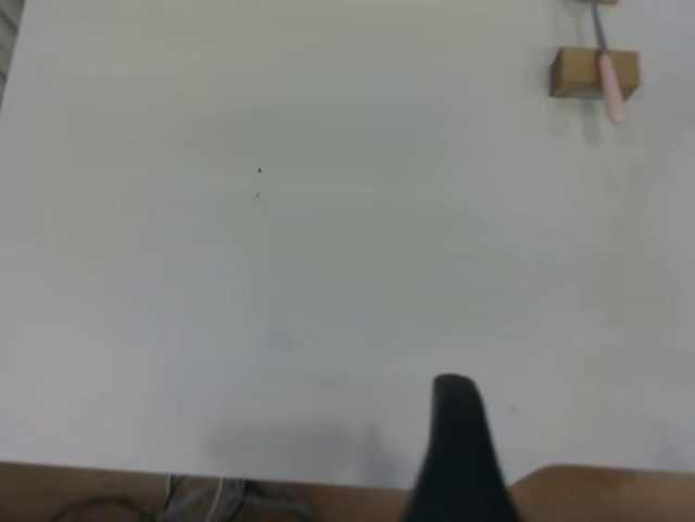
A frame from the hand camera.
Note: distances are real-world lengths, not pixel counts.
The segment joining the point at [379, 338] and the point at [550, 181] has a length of 18.2 centimeters.
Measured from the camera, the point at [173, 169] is 52.4 centimeters away.
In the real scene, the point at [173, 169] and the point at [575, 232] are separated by 31.5 centimeters, point to point.
